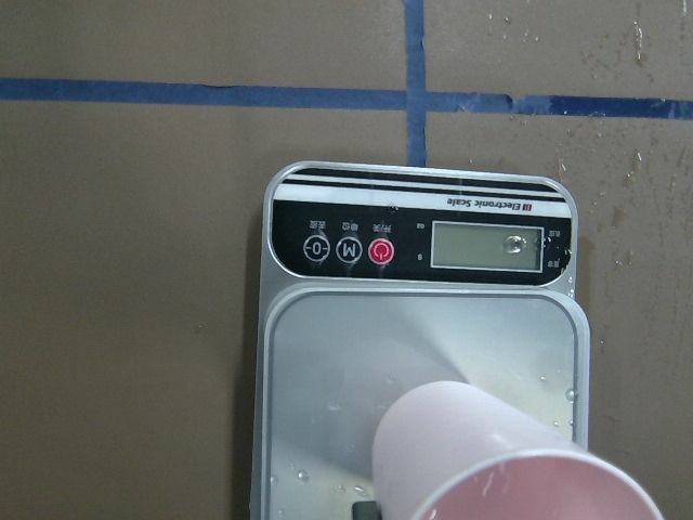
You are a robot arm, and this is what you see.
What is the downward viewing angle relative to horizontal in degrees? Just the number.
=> 82
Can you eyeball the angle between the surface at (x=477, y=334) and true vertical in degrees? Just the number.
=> 88
